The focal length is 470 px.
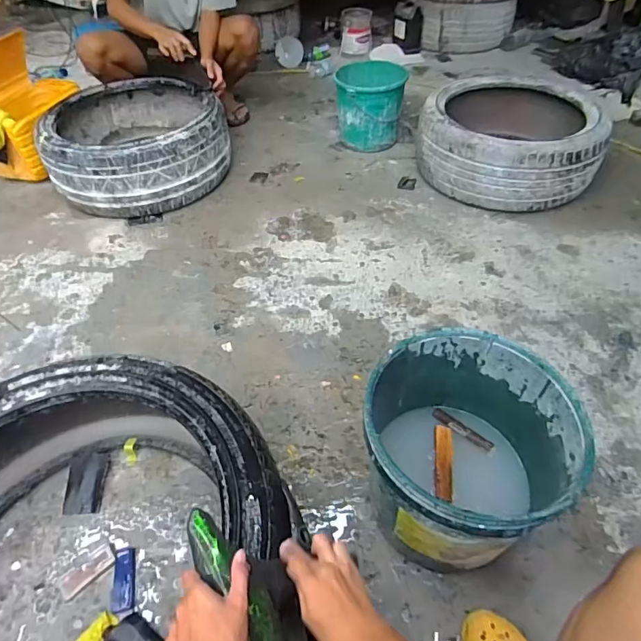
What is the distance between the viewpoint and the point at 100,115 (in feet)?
6.180

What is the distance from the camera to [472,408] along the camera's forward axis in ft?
2.919

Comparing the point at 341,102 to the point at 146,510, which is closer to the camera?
the point at 146,510

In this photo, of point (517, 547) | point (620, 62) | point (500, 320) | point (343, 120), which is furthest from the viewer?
point (620, 62)

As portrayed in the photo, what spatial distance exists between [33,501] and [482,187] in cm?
145.8

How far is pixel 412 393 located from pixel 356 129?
1269 millimetres

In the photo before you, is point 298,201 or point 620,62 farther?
point 620,62

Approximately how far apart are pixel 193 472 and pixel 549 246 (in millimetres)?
1187

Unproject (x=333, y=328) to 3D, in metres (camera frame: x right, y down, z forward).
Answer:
(0.034, 0.021, 1.230)

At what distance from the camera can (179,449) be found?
3.206 ft

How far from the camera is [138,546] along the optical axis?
2.843ft

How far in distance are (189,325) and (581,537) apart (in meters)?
0.974

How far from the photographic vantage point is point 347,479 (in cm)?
95.3

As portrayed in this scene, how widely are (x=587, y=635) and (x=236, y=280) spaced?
1.110 meters

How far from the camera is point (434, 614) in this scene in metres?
0.805

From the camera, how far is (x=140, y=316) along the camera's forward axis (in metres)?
1.265

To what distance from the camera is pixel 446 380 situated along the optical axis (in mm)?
863

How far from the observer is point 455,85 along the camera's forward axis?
1.716m

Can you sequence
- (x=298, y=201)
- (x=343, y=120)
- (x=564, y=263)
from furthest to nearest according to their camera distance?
(x=343, y=120), (x=298, y=201), (x=564, y=263)

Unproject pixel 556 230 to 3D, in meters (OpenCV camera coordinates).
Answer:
(0.739, -0.283, 1.479)

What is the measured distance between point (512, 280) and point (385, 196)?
1.782ft

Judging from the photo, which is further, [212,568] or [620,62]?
[620,62]

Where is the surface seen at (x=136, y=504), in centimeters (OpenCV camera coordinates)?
(-35.9, 35.8, 92.0)
